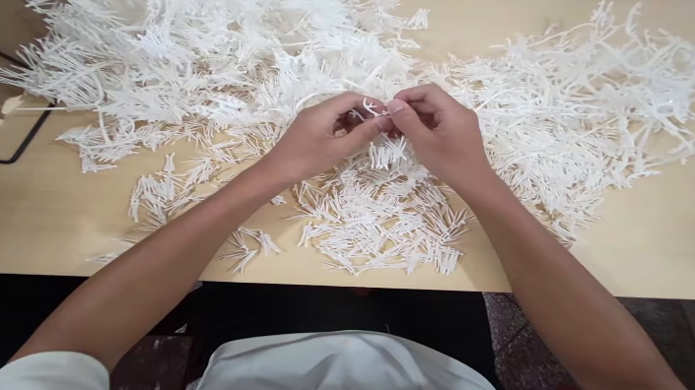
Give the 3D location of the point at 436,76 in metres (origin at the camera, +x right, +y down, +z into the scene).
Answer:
(0.112, -0.198, 0.369)

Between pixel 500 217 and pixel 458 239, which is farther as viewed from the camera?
pixel 458 239

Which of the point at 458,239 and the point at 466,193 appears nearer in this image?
the point at 466,193

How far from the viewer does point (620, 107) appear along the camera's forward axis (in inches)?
13.48

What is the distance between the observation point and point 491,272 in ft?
1.08

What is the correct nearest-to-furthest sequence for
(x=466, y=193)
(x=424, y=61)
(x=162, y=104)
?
(x=466, y=193)
(x=162, y=104)
(x=424, y=61)

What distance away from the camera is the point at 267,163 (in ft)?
0.85

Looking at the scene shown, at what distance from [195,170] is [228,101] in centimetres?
10.7

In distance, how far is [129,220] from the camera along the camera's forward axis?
32.1 centimetres

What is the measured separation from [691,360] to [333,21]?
1714mm

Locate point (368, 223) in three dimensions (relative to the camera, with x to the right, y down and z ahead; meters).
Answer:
(0.021, 0.035, 0.326)

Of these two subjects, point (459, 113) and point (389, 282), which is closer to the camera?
point (459, 113)

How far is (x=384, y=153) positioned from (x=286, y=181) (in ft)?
0.32

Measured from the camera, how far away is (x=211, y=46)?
0.27m

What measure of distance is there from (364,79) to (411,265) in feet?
0.80

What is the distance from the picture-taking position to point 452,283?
326 mm

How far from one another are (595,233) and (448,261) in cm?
16.6

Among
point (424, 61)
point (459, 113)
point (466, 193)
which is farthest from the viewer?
point (424, 61)

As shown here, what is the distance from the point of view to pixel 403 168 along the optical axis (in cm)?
30.8

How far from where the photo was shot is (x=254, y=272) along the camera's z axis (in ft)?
1.04

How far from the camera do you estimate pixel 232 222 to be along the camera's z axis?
0.28 metres

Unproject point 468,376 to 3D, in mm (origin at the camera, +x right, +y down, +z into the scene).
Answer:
(147, 288, 437)

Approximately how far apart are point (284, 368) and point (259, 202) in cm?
25.7
